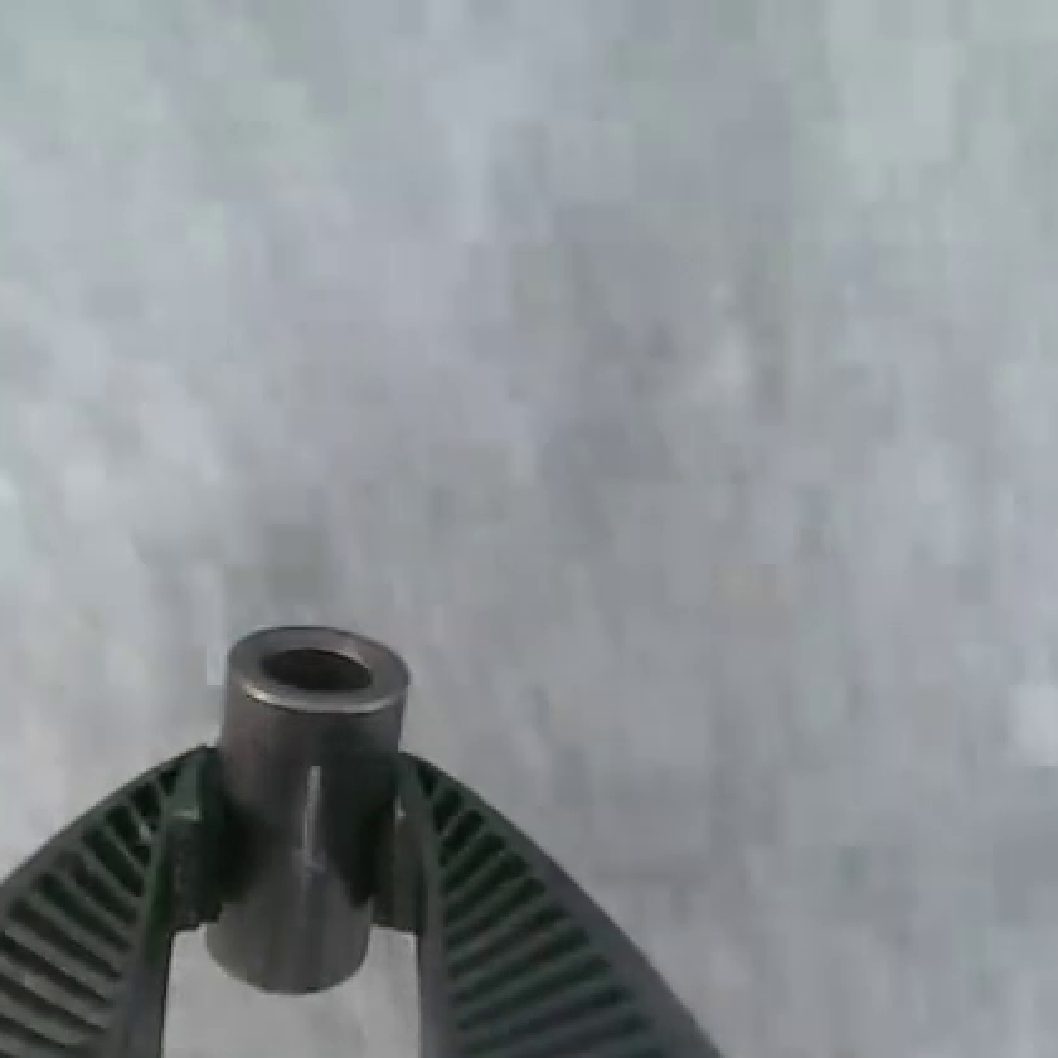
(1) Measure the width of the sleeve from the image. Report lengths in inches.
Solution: 0.7 in
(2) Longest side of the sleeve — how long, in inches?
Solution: 1.5 in
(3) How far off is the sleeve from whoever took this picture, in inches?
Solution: 4.3 in
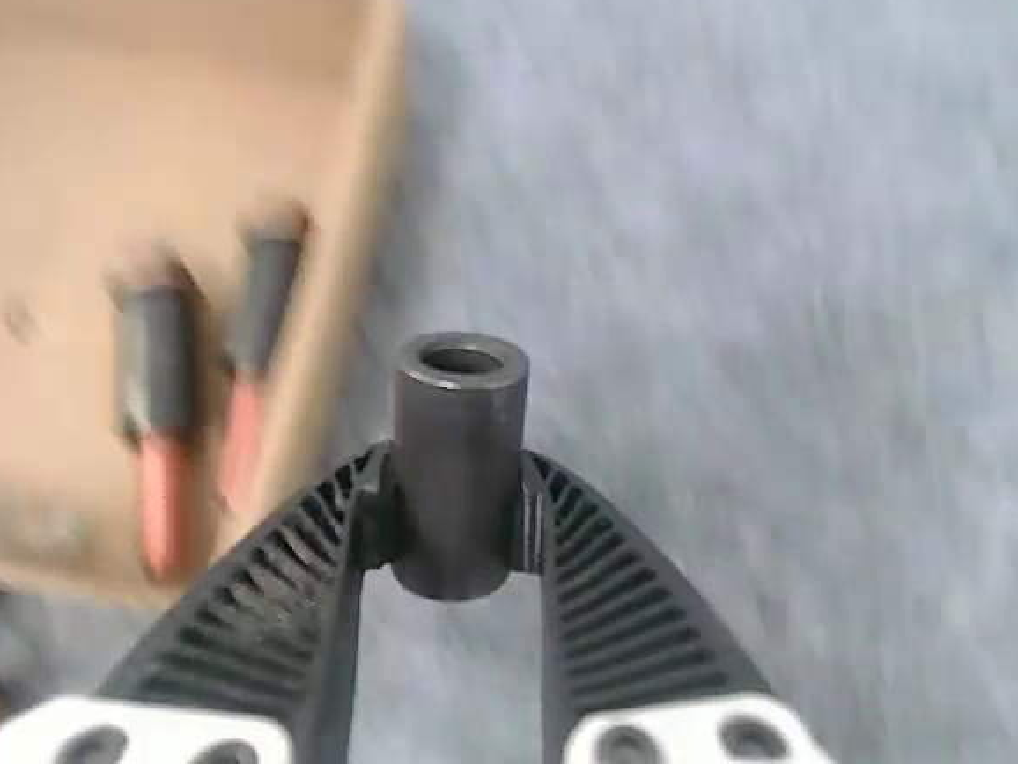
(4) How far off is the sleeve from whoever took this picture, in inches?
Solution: 4.3 in
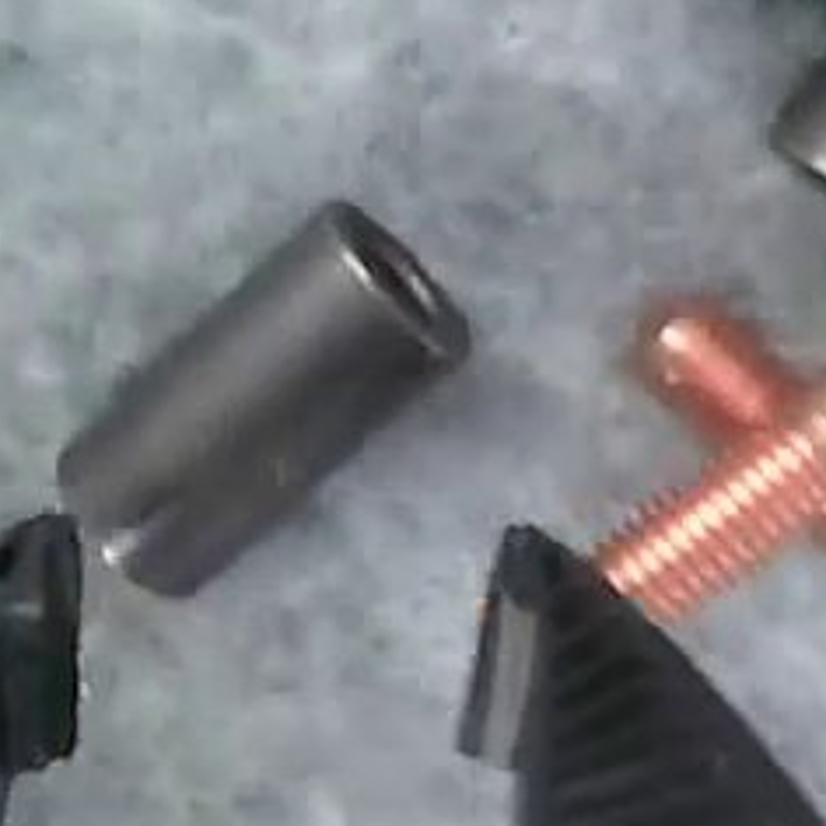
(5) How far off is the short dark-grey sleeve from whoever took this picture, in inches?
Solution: 5.3 in
